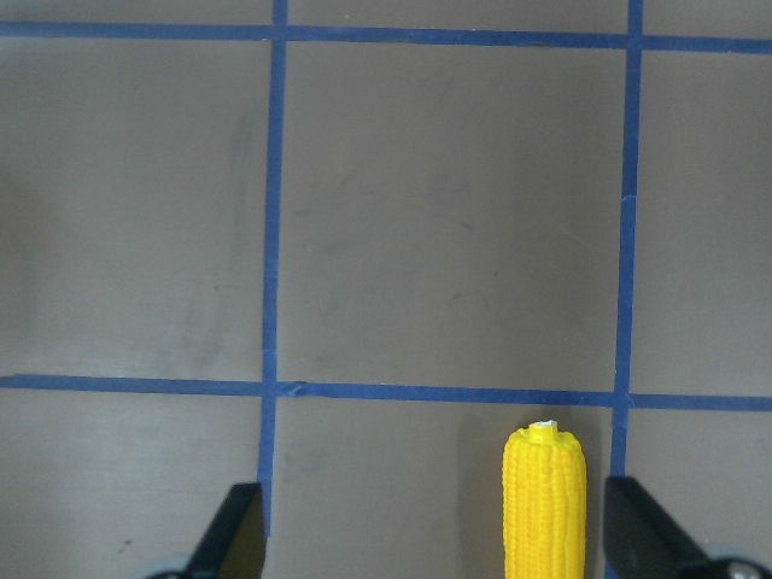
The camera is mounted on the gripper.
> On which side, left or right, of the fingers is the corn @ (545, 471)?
right
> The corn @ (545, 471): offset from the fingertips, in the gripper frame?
right: 0.079 metres / down: 0.066 metres / forward: 0.165 metres
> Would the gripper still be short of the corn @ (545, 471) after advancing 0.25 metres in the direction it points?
no
